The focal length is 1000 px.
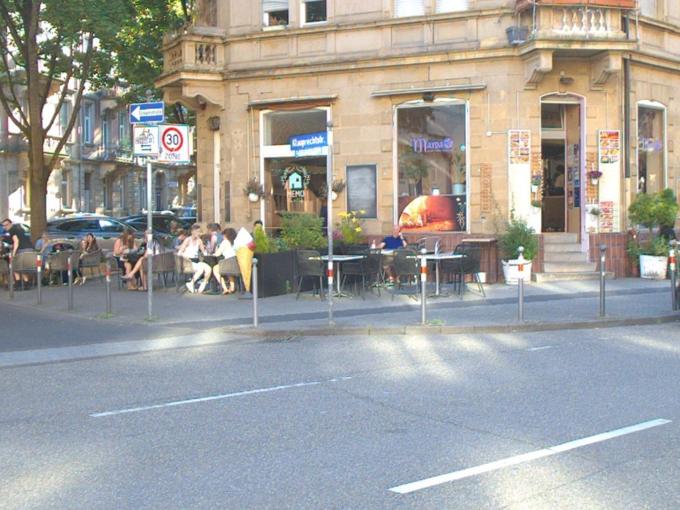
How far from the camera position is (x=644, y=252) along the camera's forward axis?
21509 mm

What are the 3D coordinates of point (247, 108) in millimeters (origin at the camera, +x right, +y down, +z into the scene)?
(-2238, -3380, 24228)

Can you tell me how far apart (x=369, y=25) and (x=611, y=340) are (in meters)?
11.7

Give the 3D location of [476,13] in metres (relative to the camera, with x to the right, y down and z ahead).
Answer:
(2.92, -4.93, 21.37)

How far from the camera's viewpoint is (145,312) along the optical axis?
56.7 feet

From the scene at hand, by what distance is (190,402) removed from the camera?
883 centimetres

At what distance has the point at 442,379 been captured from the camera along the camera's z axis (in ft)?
32.2

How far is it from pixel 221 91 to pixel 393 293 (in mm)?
8020

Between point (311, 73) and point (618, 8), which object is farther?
point (311, 73)

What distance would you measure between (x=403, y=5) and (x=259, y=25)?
3.66 meters

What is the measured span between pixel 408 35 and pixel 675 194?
7264 millimetres

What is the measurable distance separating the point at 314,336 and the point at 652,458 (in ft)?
26.7

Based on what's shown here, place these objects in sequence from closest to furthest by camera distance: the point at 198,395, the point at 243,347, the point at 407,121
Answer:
the point at 198,395 → the point at 243,347 → the point at 407,121

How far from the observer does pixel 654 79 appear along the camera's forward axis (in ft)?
75.0

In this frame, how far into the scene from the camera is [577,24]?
2053 cm

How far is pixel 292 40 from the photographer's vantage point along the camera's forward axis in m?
23.5

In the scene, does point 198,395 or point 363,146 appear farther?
point 363,146

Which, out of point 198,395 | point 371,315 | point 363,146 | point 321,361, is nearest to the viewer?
point 198,395

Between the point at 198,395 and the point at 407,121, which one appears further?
the point at 407,121

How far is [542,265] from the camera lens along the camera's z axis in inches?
838

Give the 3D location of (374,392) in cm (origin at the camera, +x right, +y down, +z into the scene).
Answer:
(31, 119, 911)

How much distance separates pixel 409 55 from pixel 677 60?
6437 mm

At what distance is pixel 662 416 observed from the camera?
7.67 m
